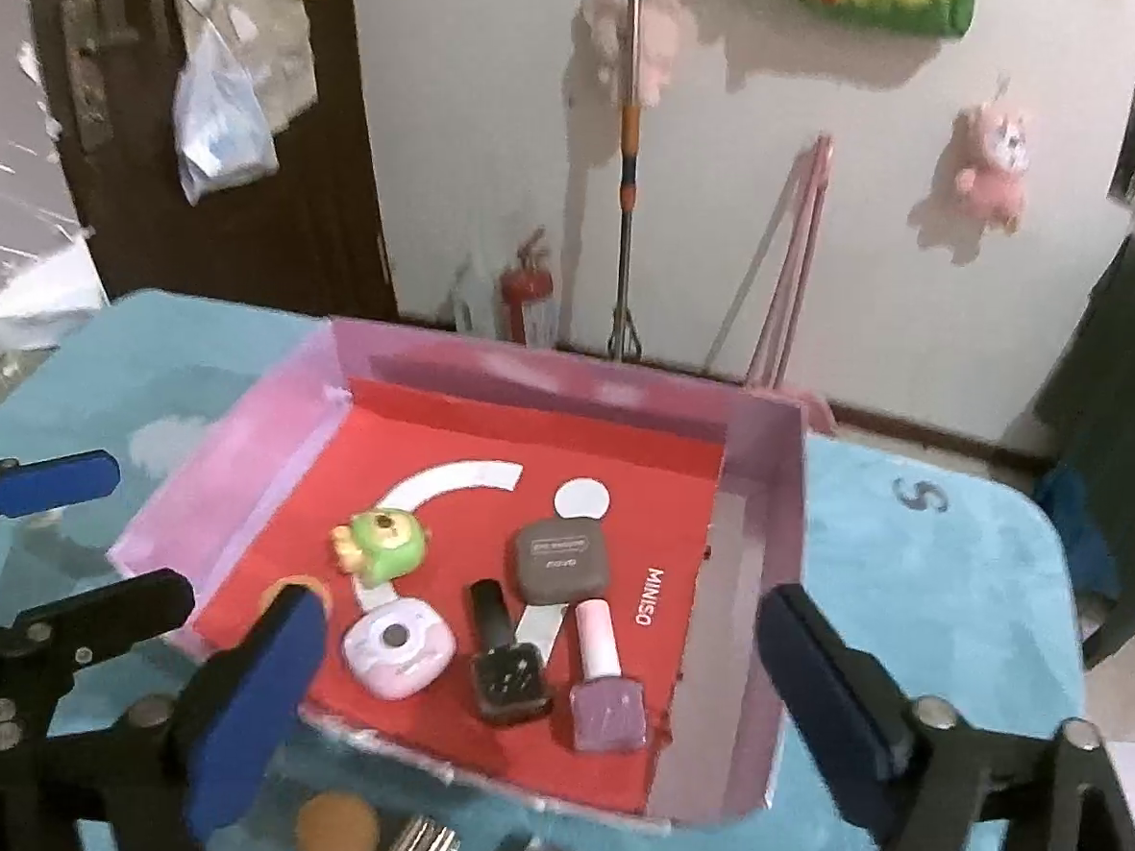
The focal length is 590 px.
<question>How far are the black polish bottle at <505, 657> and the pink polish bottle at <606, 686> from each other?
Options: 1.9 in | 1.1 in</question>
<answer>1.9 in</answer>
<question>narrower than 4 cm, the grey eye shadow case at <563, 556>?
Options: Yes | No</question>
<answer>No</answer>
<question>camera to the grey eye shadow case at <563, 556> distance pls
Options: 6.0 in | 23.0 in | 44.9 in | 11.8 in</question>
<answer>11.8 in</answer>
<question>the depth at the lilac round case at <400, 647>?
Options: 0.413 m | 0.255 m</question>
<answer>0.255 m</answer>
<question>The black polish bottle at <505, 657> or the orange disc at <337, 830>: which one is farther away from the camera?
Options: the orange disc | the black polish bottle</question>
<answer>the black polish bottle</answer>
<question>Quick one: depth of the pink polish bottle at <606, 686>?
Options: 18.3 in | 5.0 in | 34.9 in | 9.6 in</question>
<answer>9.6 in</answer>
